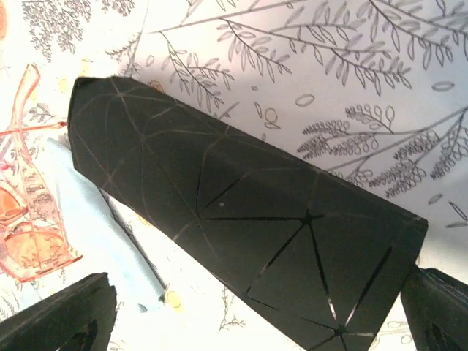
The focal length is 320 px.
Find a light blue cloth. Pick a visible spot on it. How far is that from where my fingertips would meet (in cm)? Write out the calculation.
Where the fingertips would meet: at (265, 290), depth ~ 9.5 cm
Light blue cloth: at (96, 235), depth ~ 21.1 cm
Ahead = object depth - fingertip depth = 21.1 - 9.5 = 11.6 cm
Right of the fingertips ~ -11.1 cm
Down from the fingertips ~ 0.5 cm
Total distance = sqrt(ahead**2 + right**2 + down**2) = sqrt(11.6**2 + (-11.1)**2 + 0.5**2) = 16.1 cm
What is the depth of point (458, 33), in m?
0.093
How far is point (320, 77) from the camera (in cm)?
11.8
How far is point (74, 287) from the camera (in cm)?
8.2
